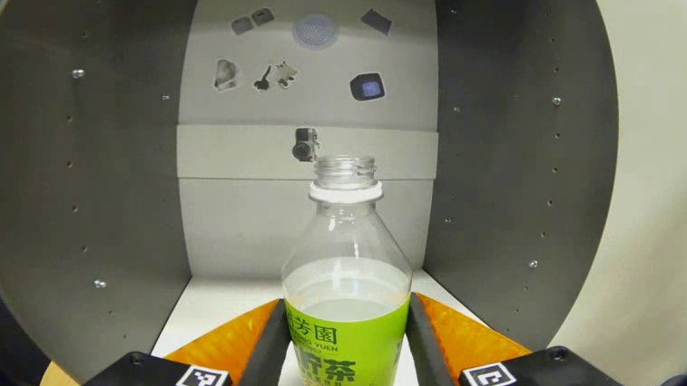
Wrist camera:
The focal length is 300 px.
the surface at (281, 87) depth from viewpoint:
0.329 m
the surface at (426, 66) distance from lens:
0.359 m
farther from lens, the surface at (264, 98) or the surface at (385, 204):
the surface at (385, 204)
